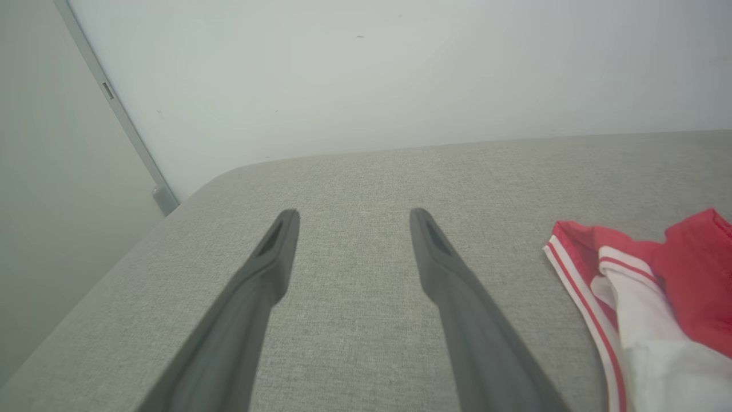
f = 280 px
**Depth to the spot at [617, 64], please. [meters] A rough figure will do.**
0.49 metres

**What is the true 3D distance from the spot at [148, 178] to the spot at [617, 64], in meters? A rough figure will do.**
1.13 metres

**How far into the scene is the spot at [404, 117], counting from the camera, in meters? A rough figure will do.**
0.61 metres

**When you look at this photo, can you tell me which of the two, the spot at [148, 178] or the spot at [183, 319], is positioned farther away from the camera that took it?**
the spot at [148, 178]

